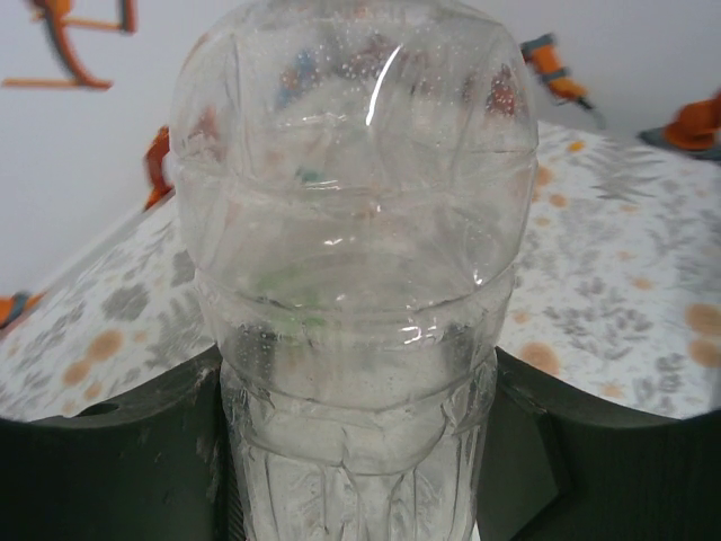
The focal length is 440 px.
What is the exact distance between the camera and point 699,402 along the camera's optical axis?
401 millimetres

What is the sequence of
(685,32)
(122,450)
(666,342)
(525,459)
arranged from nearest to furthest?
(122,450) → (525,459) → (666,342) → (685,32)

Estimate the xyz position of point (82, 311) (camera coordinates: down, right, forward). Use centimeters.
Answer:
(5.1, -34.6, 55.4)

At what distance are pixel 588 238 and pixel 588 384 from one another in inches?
7.52

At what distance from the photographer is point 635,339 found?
44.4 cm

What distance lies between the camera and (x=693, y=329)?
1.454 feet

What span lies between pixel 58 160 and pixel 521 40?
683mm

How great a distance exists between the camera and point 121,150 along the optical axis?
2.035ft

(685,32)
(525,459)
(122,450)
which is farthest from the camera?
(685,32)

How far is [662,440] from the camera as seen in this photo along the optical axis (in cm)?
4.7

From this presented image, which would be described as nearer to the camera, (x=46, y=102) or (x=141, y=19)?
(x=46, y=102)

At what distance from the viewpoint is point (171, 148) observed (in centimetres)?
69.0

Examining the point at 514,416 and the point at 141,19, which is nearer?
the point at 514,416

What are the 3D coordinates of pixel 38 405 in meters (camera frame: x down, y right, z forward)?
(0.147, -0.350, 0.481)

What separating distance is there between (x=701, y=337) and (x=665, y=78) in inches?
15.01

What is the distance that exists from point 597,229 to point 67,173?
680mm

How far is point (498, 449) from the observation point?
9.6 centimetres

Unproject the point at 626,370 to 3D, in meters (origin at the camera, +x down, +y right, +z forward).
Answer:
(0.096, 0.264, 0.427)

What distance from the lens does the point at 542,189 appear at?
585 millimetres

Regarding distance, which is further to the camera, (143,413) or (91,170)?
(91,170)

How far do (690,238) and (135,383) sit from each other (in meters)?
0.65

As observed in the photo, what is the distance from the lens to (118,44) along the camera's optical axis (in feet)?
1.85

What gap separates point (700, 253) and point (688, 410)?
199 millimetres
